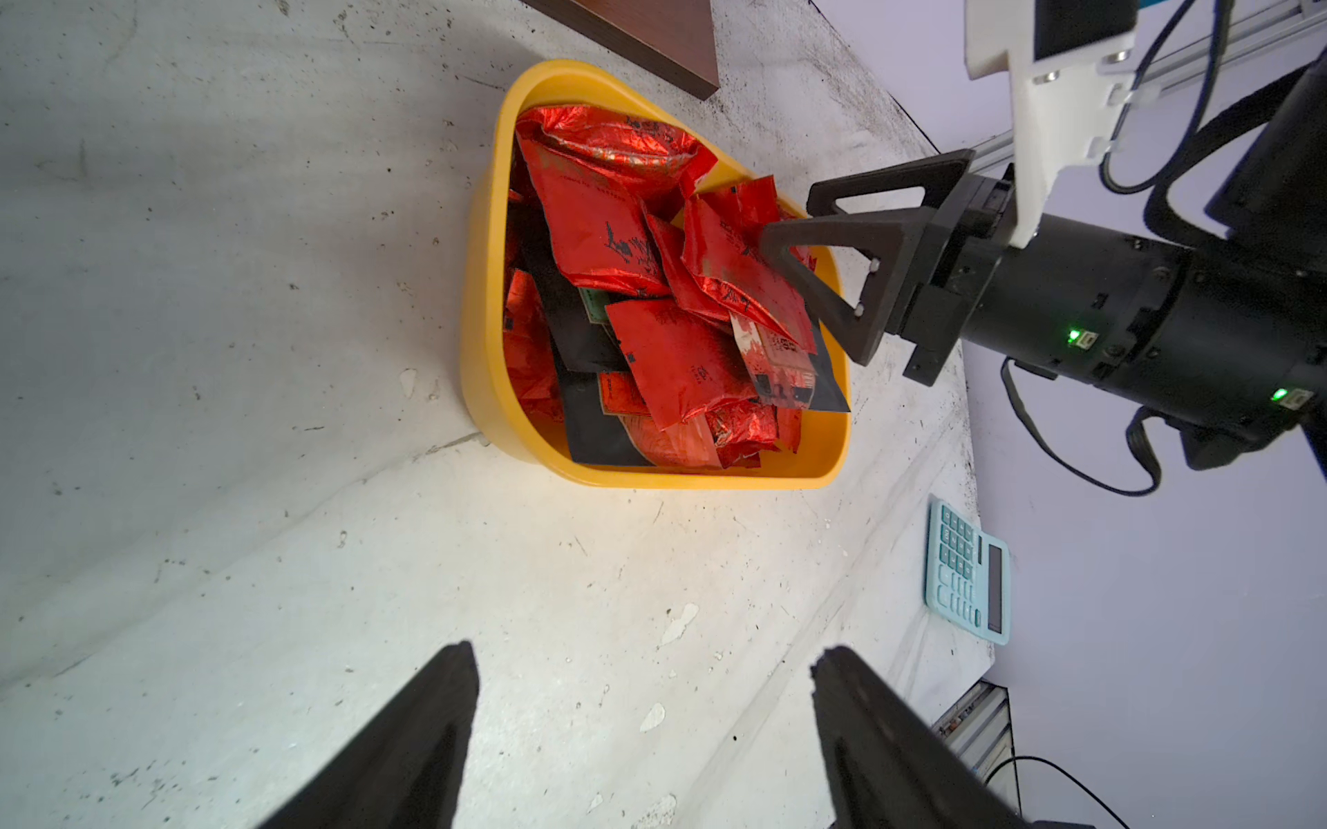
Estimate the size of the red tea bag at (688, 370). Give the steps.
Real span ≈ 5.2 cm
Endpoints: (658, 300), (705, 410)
Apparent span = √((705 − 658)² + (410 − 300)²) = 120 px
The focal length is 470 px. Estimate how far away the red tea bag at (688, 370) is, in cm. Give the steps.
Distance from the camera = focal length × real span / apparent span = 470 × 5.2 / 120 = 20.4 cm
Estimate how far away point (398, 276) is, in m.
0.20
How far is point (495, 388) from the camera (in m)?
0.15
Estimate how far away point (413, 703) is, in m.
0.08
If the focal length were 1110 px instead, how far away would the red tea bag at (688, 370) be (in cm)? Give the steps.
Distance from the camera = focal length × real span / apparent span = 1110 × 5.2 / 120 = 48.1 cm
